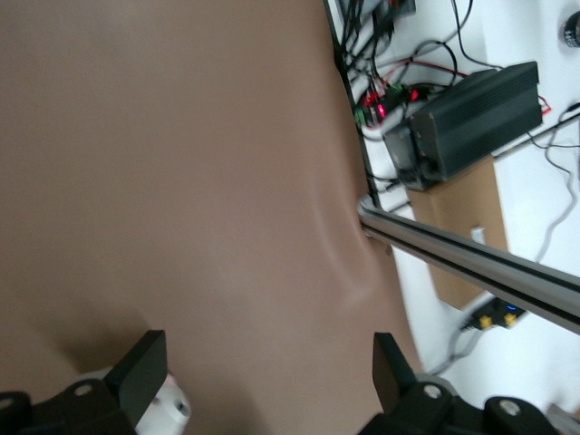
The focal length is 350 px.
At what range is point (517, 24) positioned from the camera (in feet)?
2.393

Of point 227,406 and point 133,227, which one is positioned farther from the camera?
point 227,406

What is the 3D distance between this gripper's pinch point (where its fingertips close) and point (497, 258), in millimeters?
365

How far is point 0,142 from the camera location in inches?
17.45

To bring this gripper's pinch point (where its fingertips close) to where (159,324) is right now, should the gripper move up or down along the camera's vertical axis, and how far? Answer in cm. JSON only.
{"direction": "down", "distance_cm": 11.0}

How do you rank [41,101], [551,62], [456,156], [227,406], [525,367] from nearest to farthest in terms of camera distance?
[41,101]
[456,156]
[227,406]
[551,62]
[525,367]

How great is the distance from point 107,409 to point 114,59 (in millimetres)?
499

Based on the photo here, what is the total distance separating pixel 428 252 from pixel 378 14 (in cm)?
39.6

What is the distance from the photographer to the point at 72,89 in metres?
0.459

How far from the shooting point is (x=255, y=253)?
0.615 metres

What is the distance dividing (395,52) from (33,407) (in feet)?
2.275

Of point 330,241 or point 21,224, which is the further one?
point 330,241

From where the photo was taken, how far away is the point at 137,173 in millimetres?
513

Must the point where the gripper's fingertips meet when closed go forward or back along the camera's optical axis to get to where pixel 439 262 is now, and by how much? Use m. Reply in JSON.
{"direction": "forward", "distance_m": 0.329}

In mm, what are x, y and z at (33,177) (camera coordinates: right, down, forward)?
(-347, -59, 465)

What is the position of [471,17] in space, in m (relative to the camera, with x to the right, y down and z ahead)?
(0.349, -0.398, 0.680)

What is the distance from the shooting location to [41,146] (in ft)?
1.510

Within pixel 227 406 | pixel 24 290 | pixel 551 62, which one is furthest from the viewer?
pixel 551 62

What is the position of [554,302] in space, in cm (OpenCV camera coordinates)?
(25.7, 8.0, 34.3)

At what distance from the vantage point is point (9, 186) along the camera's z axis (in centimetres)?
45.7

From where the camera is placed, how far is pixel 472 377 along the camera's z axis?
95.9 centimetres

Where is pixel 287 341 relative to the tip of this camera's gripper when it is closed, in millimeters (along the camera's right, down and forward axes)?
(0, 171, 519)

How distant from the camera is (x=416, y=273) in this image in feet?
2.571

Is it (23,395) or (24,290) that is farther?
(24,290)

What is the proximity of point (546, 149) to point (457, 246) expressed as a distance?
600 mm

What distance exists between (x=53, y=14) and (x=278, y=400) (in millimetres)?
729

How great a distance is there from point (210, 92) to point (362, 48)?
27.2cm
